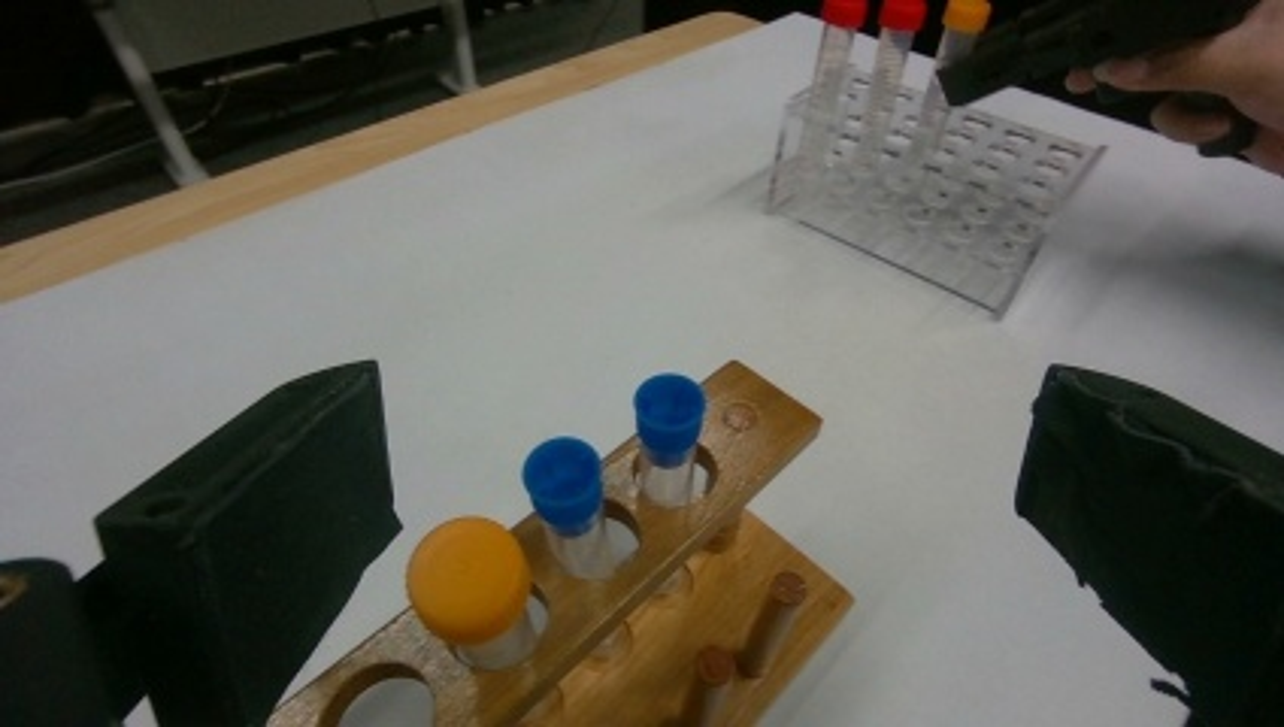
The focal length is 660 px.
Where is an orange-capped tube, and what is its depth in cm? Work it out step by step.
Pixel: (464, 570)
Edges: (410, 597), (528, 590)
Span in pixels = √((528 − 410)² + (597 − 590)²) = 118 px
Real span ≈ 2.1 cm
Depth = focal length × real span ÷ span in pixels = 660 × 2.1 ÷ 118 = 11.7 cm
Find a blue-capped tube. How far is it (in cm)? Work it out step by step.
Pixel: (564, 461)
Edges: (538, 514), (600, 504)
Span in pixels = √((600 − 538)² + (514 − 504)²) = 63 px
Real span ≈ 1.3 cm
Depth = focal length × real span ÷ span in pixels = 660 × 1.3 ÷ 63 = 13.6 cm
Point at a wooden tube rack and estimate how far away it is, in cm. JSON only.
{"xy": [625, 689], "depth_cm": 20.6}
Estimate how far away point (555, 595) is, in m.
0.154
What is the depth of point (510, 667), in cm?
14.2
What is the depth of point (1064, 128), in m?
0.517
